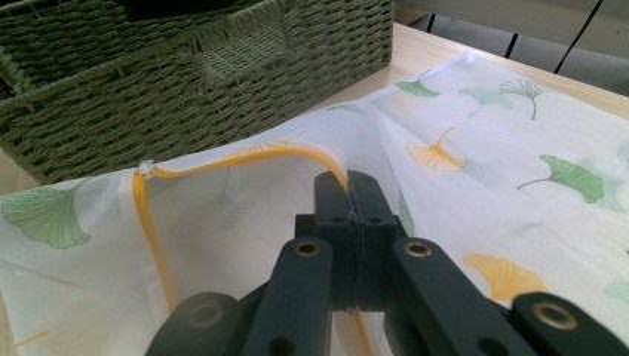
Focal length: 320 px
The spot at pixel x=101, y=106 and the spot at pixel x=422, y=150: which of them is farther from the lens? the spot at pixel x=422, y=150
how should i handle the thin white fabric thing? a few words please pull gently, don't snag it
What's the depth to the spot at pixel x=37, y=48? I'd say 0.377m.
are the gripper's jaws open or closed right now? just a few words closed, jaws pressed together
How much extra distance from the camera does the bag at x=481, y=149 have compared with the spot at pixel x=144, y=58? The bag at x=481, y=149 is 0.055m farther back.
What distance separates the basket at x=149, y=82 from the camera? 0.245m from the camera.
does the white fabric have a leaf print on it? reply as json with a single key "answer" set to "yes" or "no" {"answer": "yes"}
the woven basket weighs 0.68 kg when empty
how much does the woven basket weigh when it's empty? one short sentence the woven basket weighs 0.68 kg when empty.
